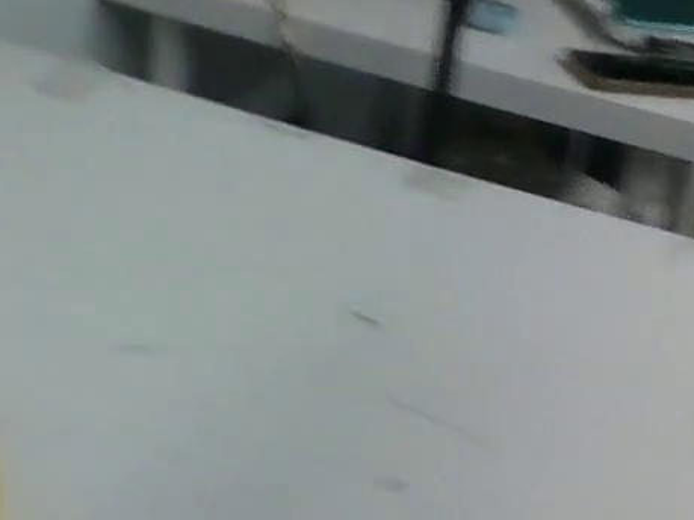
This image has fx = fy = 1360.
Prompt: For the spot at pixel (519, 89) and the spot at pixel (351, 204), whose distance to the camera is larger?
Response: spot at pixel (519, 89)

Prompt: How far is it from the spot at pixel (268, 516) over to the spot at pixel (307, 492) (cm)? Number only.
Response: 2.6

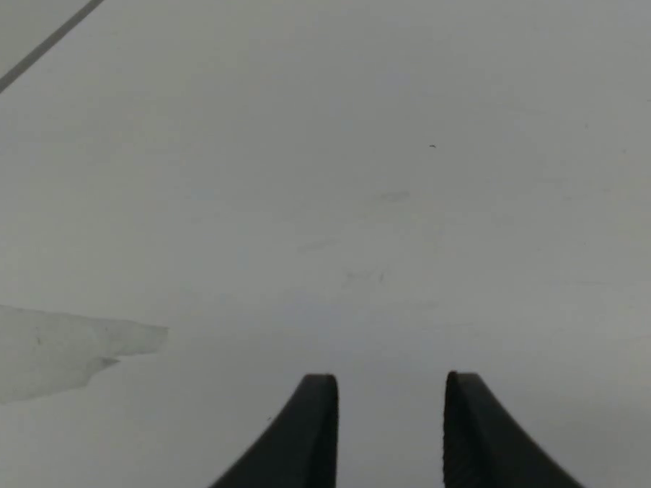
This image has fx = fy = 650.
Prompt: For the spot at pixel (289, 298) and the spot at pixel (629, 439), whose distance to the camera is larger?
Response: spot at pixel (289, 298)

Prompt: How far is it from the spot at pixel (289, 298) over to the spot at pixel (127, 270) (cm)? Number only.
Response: 7.6

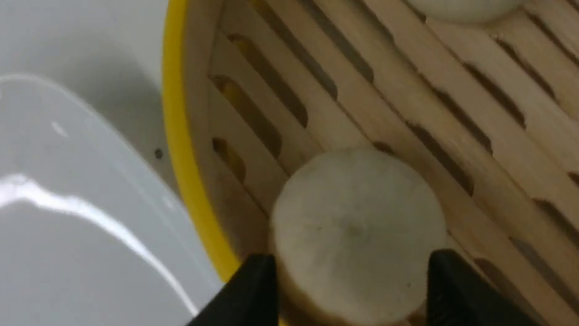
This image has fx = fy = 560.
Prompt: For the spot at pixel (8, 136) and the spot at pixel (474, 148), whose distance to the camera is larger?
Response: spot at pixel (8, 136)

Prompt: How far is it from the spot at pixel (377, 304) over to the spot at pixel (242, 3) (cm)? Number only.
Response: 11.4

